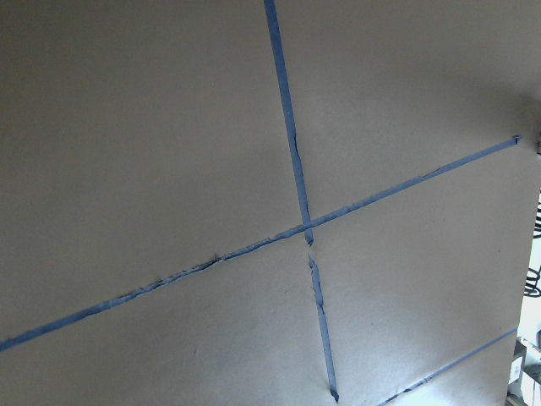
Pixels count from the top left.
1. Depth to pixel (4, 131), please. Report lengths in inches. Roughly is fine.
12 in
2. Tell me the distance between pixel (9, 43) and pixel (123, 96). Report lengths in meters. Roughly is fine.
0.08 m
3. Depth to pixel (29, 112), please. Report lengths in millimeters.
303 mm
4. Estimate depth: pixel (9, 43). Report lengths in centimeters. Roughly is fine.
28 cm
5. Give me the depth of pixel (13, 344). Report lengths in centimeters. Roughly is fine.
36 cm
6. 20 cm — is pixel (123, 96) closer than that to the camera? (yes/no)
No
